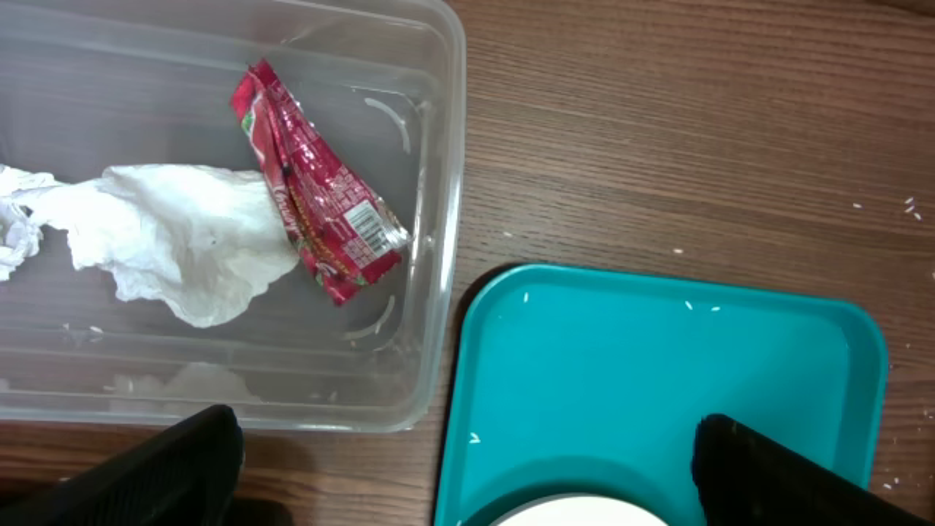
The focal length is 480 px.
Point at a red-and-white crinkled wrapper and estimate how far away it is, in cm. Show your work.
Pixel: (348, 235)
Endpoints: (232, 95), (379, 277)
Apparent span = sqrt((379 - 232)**2 + (277 - 95)**2) = 234 px
Actual span ~ 13.3 cm
Distance from the camera = focal length * actual span / apparent span = 480 * 13.3 / 234 = 27.3 cm
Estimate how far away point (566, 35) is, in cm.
30.8
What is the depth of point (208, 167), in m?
0.254
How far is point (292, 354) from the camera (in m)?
0.295
